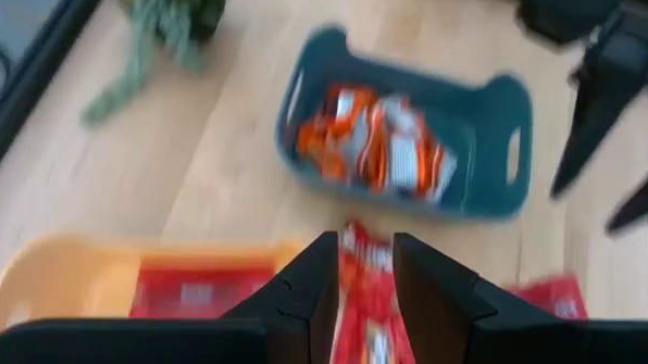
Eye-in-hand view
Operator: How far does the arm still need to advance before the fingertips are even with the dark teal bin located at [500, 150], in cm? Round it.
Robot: 23cm
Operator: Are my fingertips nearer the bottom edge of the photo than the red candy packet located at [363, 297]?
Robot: No
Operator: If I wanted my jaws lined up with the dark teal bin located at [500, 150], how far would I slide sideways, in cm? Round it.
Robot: Right 14cm
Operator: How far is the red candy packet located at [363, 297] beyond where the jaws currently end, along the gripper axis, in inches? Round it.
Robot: 6in
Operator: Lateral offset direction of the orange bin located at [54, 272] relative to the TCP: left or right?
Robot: Left
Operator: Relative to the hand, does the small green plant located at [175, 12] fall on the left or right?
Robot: Left
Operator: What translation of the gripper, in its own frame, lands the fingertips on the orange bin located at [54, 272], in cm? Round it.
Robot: Left 21cm, then down 8cm, then forward 11cm
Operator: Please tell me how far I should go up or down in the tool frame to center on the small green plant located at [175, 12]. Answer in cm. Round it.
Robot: Up 9cm
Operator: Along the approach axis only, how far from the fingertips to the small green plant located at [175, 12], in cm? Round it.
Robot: 24cm
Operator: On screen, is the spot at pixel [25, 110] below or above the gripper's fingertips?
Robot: Above
